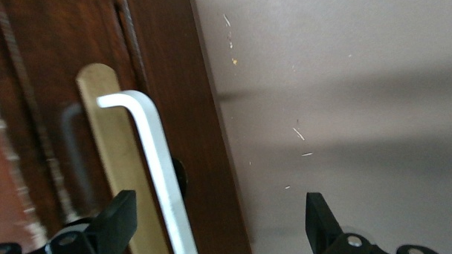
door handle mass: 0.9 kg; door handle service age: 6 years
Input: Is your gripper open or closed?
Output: Open.
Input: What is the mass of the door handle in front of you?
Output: The door handle has a mass of 0.9 kg.
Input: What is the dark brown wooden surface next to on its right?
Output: A plain grey surface.
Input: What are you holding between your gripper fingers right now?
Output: Nothing.
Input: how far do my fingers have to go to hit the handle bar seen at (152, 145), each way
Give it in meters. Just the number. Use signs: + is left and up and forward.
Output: [0.042, 0.028, 0.010]
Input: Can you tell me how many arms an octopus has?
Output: An octopus has eight arms.
